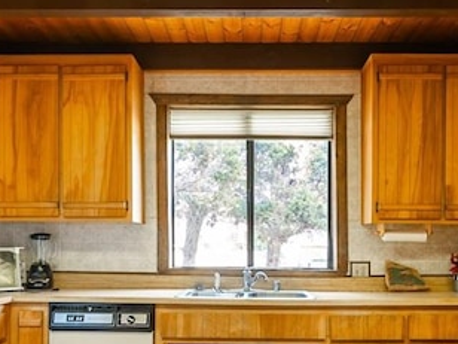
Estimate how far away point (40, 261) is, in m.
3.51
